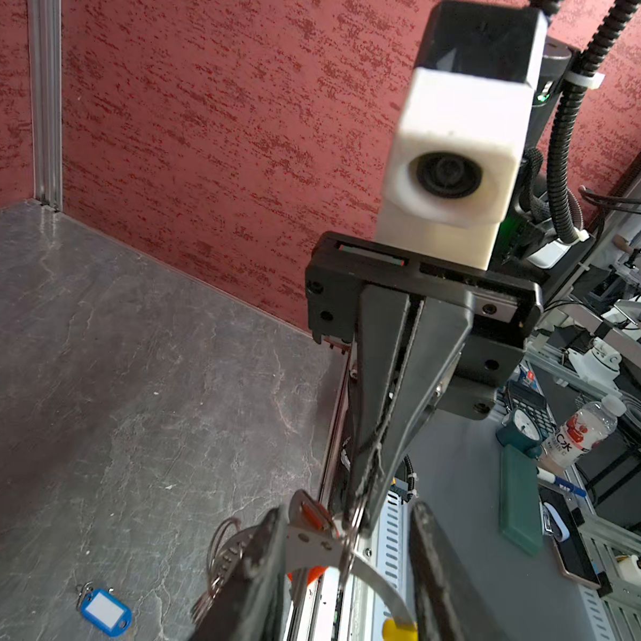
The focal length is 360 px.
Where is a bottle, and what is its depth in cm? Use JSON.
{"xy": [588, 425], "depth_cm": 73.2}
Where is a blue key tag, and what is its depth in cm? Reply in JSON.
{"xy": [100, 608], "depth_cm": 34.1}
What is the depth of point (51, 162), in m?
0.732
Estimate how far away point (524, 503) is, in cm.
65.1
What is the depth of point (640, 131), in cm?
59.1
